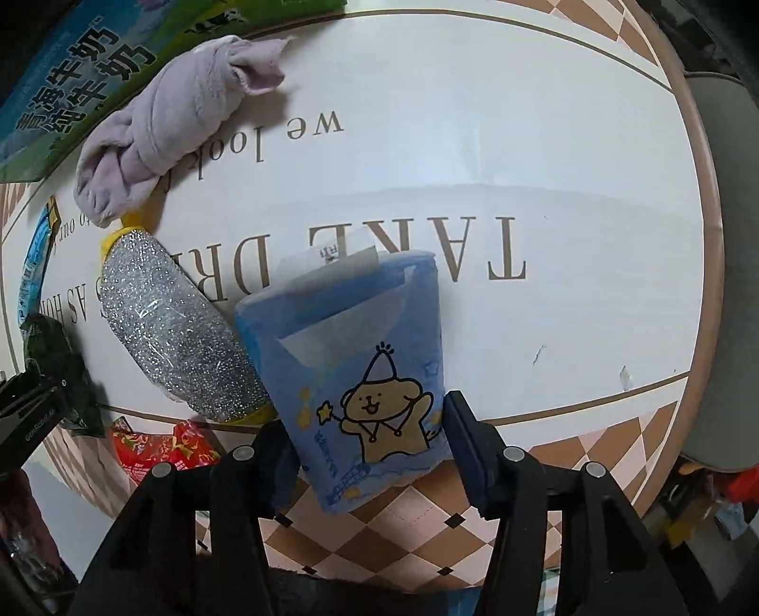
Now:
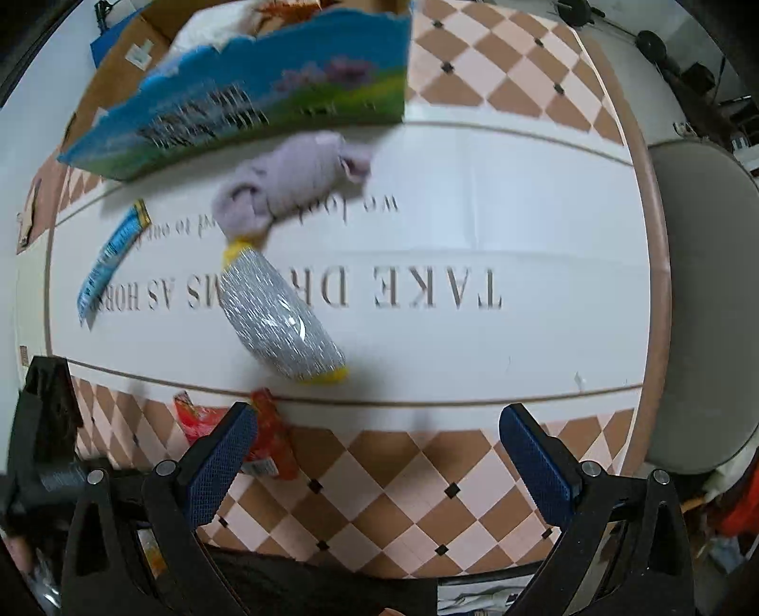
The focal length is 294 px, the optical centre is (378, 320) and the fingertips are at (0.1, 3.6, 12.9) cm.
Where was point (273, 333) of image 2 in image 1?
[164, 356]
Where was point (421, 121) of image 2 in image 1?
[373, 9]
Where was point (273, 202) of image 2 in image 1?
[146, 157]
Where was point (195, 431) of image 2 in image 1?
[132, 474]
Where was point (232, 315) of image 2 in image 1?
[118, 332]
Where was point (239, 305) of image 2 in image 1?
[118, 320]
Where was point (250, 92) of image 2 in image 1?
[115, 25]
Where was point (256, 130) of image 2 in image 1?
[145, 72]
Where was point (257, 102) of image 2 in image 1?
[129, 35]
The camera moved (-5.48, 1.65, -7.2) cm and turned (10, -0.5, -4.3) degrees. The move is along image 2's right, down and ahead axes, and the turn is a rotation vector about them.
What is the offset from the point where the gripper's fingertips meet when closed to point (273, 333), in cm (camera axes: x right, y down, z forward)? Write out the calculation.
In image 1: (164, 356)
Lens distortion: too large to triangulate
Depth by eye ≈ 17.6 cm
Right of the camera ≈ -6.5 cm
Down from the camera ≈ 0.8 cm
Offset = (right, down, depth) - fingertips = (-6.5, 0.8, 17.6) - (0.1, 3.6, 12.9) = (-6.6, -2.8, 4.7) cm
Between the fingers? no
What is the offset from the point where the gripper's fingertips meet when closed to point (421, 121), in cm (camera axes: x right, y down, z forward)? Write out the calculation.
In image 1: (373, 9)
Lens distortion: too large to triangulate
Depth by eye ≈ 18.8 cm
Right of the camera ≈ 3.3 cm
Down from the camera ≈ -15.6 cm
Offset = (right, down, depth) - fingertips = (3.3, -15.6, 18.8) - (0.1, 3.6, 12.9) = (3.2, -19.2, 5.9) cm
Between the fingers? no
